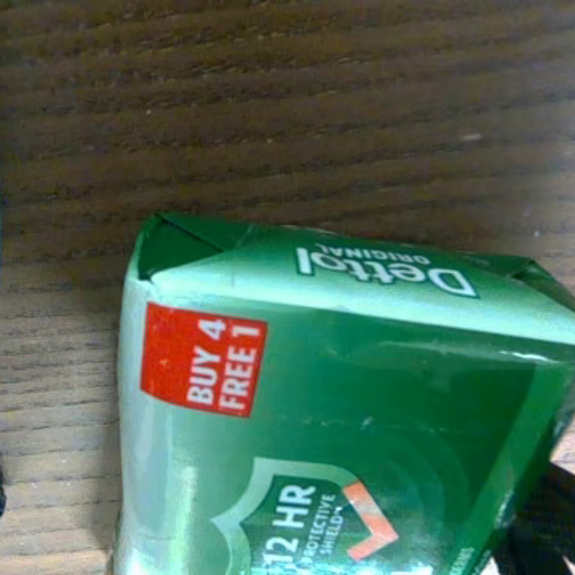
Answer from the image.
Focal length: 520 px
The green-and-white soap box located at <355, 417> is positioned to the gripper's right.
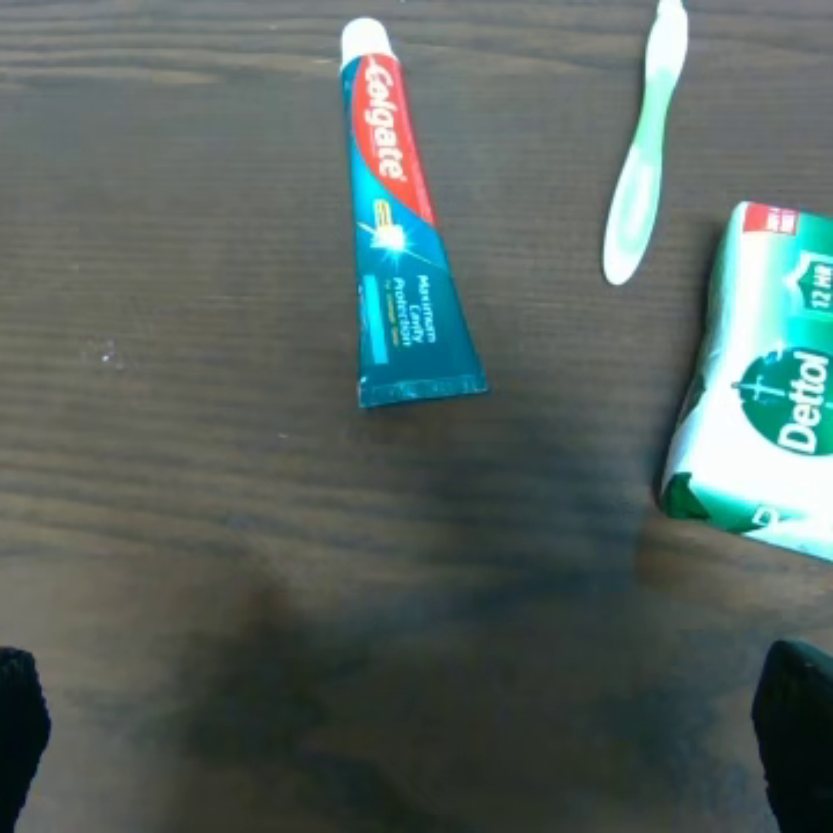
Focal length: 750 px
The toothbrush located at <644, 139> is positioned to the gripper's right.
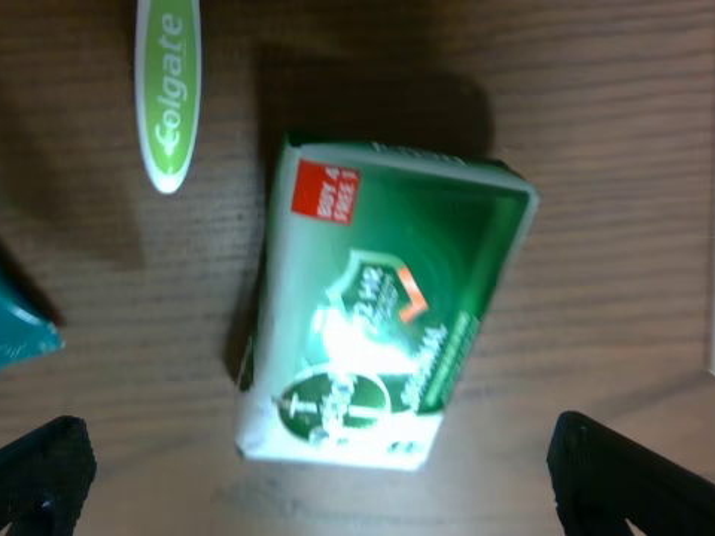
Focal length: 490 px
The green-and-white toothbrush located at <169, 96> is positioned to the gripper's left.
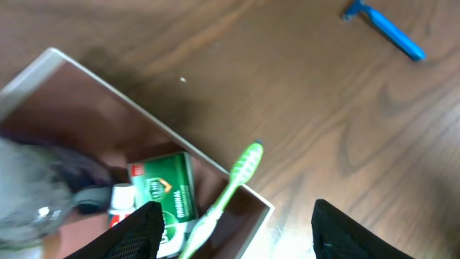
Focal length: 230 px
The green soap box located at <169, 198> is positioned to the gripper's left.
